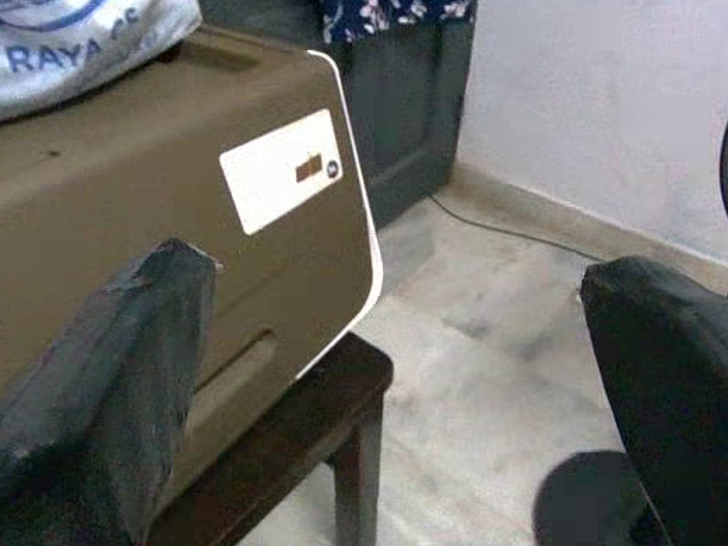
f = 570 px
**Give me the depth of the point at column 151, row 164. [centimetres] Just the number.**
29

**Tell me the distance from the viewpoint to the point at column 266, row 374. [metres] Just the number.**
0.38

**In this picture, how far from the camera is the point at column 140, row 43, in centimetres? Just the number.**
38

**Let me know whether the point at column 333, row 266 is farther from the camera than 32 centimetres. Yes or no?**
yes

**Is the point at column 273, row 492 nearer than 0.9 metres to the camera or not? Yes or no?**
yes

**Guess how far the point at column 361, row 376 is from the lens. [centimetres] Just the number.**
53

